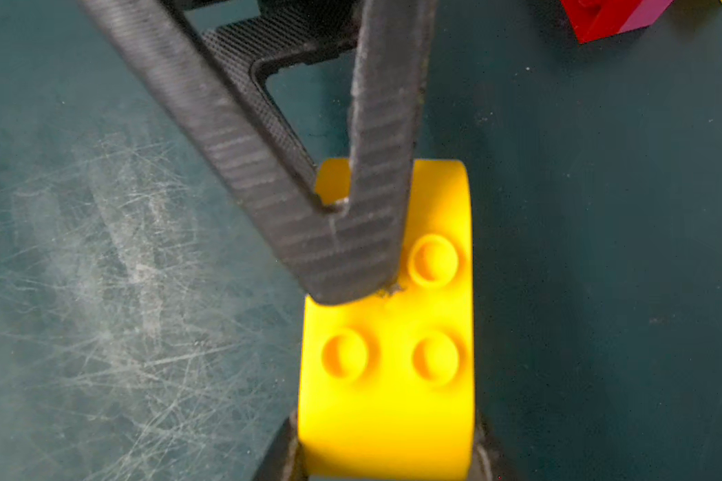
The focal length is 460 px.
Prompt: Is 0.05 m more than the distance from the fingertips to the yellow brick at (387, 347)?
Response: yes

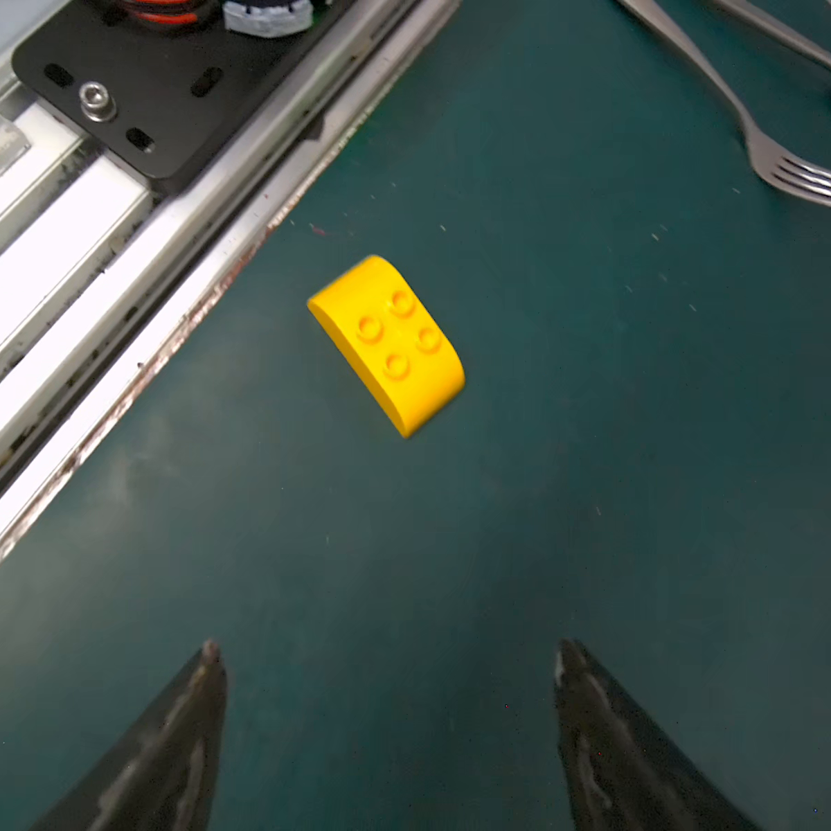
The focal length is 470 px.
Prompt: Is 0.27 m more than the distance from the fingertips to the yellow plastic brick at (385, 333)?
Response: yes

